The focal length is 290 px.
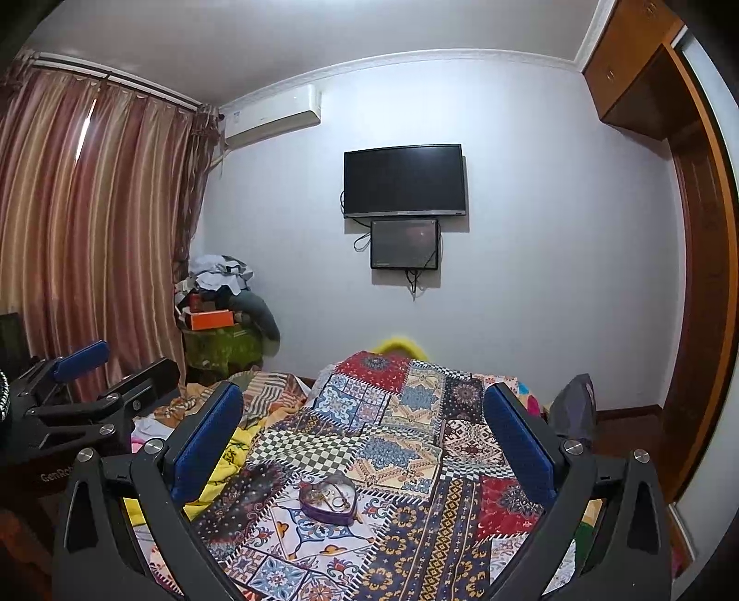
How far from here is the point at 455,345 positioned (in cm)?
164.5

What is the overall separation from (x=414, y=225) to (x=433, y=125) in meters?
0.705

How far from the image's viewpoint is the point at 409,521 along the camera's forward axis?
0.377 metres

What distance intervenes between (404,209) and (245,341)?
1.344m

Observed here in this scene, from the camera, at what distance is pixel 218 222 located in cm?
211.3

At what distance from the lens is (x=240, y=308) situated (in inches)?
69.59

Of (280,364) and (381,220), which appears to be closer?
(381,220)

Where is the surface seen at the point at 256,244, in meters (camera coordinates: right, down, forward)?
(-0.774, -0.454, 2.004)

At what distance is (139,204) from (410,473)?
220.3cm

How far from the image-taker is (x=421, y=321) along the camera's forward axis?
169.6cm

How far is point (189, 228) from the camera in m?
2.022

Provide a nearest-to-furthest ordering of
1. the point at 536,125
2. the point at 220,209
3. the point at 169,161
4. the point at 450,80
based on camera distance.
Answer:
the point at 536,125 < the point at 450,80 < the point at 169,161 < the point at 220,209

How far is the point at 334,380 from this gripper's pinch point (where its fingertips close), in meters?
0.831

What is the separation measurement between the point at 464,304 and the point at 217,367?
1.584 metres

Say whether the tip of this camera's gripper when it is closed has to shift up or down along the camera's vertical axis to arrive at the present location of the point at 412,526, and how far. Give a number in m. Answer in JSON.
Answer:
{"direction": "down", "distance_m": 0.333}

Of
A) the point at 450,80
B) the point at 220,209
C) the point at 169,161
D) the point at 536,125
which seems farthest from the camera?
the point at 220,209

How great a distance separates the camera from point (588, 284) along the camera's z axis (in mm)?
1311

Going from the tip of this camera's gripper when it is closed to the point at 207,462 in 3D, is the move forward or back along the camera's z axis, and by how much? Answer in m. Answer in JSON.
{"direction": "back", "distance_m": 0.042}

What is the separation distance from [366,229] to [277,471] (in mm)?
1496

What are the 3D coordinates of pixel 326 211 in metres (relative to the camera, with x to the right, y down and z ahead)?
(-0.217, -0.618, 1.801)

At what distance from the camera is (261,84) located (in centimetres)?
175.8

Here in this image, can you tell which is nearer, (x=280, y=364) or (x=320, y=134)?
(x=320, y=134)

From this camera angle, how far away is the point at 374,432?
731 mm

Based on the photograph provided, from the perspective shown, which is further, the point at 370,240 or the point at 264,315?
the point at 264,315

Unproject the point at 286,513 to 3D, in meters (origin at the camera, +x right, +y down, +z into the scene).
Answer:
(-0.124, 0.350, 0.377)

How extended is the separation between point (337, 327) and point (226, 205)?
1.366 meters

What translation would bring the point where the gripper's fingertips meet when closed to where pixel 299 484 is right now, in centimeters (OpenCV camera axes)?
(-11.5, 30.1, 32.5)
